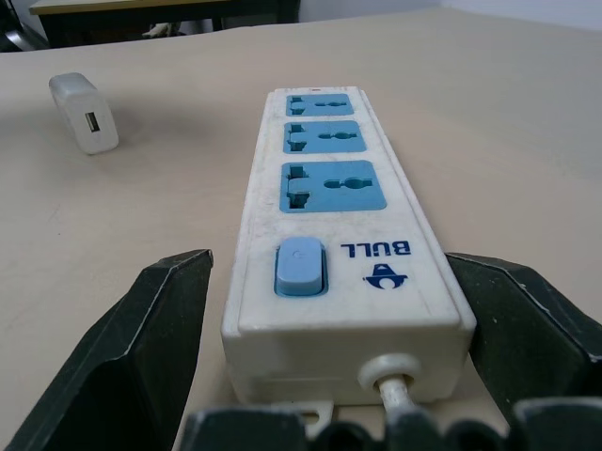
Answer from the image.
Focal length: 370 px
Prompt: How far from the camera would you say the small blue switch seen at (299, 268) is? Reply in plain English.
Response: 8.4cm.

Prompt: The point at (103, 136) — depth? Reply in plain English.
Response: Its depth is about 22.6cm.

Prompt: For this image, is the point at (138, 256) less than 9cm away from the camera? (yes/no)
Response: no

